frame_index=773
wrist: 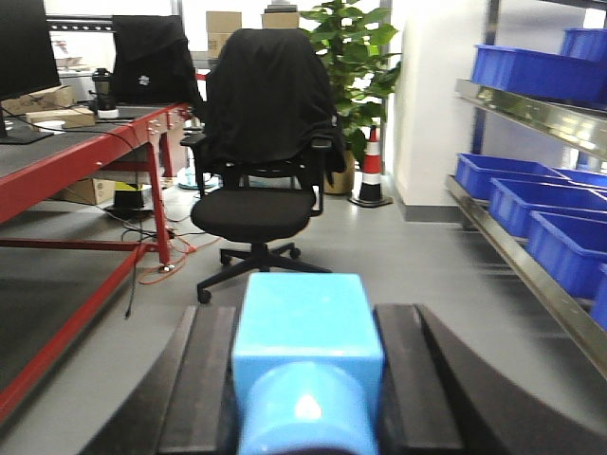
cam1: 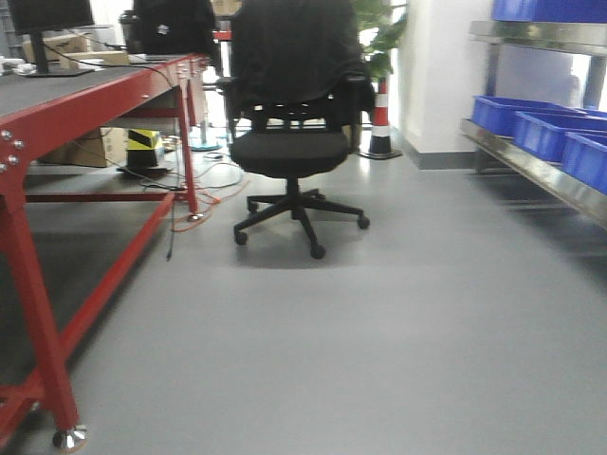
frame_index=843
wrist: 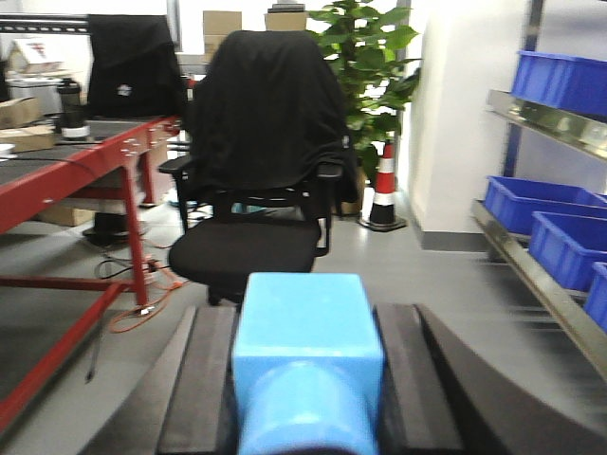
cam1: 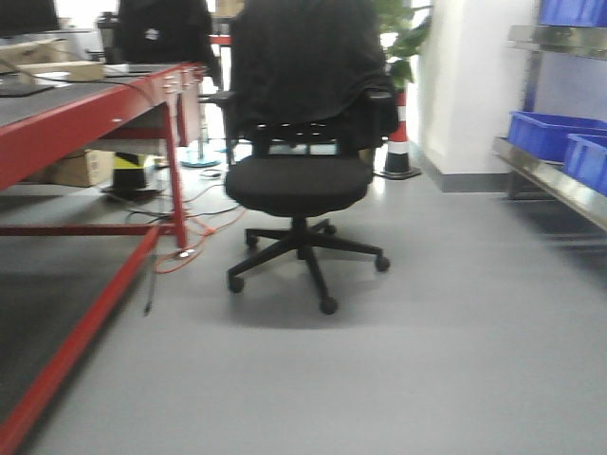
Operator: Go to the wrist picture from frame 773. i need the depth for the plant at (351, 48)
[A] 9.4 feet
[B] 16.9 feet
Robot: A
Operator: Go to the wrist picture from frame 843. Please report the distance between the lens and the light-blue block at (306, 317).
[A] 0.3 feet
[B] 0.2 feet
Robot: A
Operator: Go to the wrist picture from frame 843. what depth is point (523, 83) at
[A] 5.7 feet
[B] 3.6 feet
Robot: A
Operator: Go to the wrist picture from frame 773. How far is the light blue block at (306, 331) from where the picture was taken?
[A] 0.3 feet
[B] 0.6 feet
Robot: A
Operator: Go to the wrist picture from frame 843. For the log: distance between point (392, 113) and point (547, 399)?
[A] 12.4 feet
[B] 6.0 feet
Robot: B
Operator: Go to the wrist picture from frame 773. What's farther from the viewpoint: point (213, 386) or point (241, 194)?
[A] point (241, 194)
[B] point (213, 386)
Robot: A
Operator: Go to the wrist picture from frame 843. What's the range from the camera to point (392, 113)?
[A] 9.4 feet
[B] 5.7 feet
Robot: A
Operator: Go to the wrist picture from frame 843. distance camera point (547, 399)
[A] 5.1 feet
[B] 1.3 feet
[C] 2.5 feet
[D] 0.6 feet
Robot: A
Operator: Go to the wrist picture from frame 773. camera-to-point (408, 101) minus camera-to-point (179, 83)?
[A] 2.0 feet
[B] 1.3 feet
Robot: B
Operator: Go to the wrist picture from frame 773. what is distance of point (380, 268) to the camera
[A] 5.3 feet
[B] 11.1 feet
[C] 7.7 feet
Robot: C
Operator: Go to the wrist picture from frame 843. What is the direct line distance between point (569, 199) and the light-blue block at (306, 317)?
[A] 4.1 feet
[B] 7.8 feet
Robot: B
